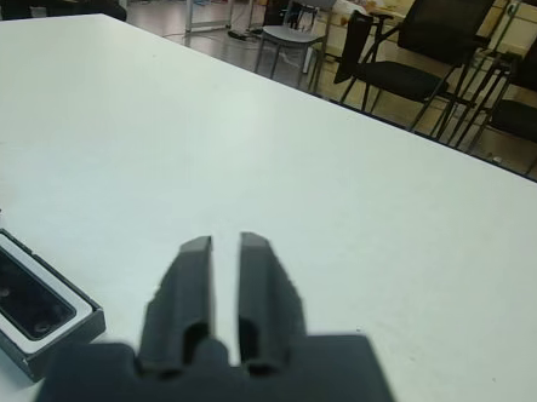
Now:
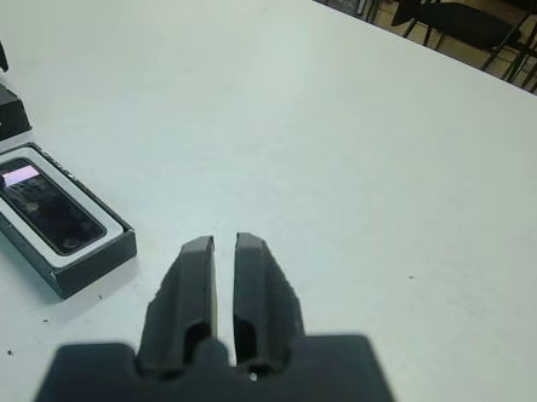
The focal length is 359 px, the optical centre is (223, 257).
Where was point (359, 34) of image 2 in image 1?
[302, 104]
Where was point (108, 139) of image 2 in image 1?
[75, 218]
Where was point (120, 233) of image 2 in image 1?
[89, 312]
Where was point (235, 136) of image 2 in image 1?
[194, 206]
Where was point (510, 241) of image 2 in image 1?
[443, 288]
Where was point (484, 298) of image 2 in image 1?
[423, 344]
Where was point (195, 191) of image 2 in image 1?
[159, 263]
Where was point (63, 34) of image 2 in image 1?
[29, 116]
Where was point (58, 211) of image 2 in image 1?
[29, 296]
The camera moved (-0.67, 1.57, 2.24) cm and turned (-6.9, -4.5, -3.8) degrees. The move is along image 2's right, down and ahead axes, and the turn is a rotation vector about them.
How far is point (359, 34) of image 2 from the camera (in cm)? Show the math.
Same point in image 1: (302, 104)
Lens distortion: small
Without the rotation = (302, 104) rotated by (6.9, 4.5, 3.8) degrees = (351, 53)
Shift in y = 53 - 34 = 19 px
Pixels from centre = 53 - 257 = -204 px
Depth = (focal length * move down - pixels from centre * move ahead) / shift = (359 * 1.57 - (-204) * 2.24) / 19 = (563.63 - (-456.96)) / 19 = 1020.59 / 19 = 53.7 cm
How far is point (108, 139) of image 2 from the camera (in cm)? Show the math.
Same point in image 1: (75, 218)
Lens distortion: small
Without the rotation = (75, 218) rotated by (6.9, 4.5, 3.8) degrees = (108, 166)
Shift in y = 166 - 139 = 27 px
Pixels from centre = 166 - 257 = -91 px
Depth = (focal length * move down - pixels from centre * move ahead) / shift = (359 * 1.57 - (-91) * 2.24) / 27 = (563.63 - (-203.84)) / 27 = 767.47 / 27 = 28.4 cm
